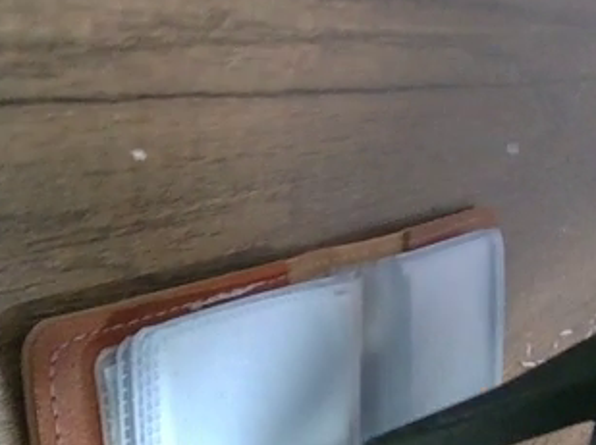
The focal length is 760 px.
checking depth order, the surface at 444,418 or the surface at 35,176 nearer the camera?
surface at 35,176
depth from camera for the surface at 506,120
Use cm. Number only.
23.9
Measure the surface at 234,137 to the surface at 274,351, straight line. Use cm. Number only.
4.0
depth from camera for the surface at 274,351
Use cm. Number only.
13.9
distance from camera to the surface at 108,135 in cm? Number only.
12.0
